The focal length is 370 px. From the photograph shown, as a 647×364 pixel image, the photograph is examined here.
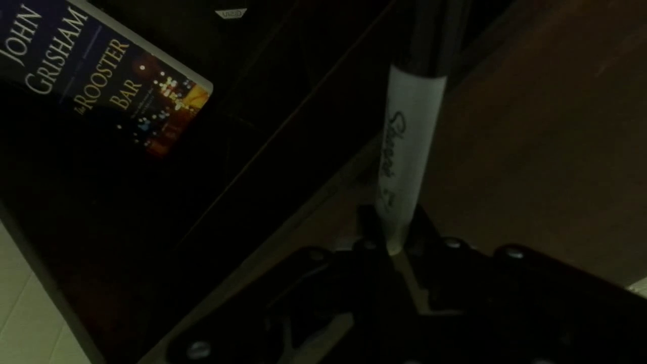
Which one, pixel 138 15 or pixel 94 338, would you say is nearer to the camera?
pixel 94 338

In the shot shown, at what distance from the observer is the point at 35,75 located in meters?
0.338

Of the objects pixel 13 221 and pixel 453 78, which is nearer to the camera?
pixel 453 78

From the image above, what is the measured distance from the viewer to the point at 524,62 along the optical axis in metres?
0.144

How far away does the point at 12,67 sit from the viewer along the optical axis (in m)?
0.332

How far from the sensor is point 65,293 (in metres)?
0.300

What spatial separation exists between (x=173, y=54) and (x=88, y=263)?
0.693 feet

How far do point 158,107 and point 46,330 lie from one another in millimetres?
519

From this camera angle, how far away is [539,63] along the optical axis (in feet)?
0.474

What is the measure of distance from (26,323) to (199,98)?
54.6 cm

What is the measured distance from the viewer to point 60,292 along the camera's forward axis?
300 mm

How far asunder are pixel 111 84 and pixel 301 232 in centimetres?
27.6

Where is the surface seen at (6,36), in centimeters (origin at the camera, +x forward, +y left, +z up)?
(31.4, 27.0, 12.5)

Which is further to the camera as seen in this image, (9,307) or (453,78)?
(9,307)

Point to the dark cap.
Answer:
(436, 40)

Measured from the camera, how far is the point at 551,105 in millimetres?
157

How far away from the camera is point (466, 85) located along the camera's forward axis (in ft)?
0.494

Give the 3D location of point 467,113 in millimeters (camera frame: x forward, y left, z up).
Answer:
(160, -61, 31)

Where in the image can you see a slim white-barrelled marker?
(411, 147)
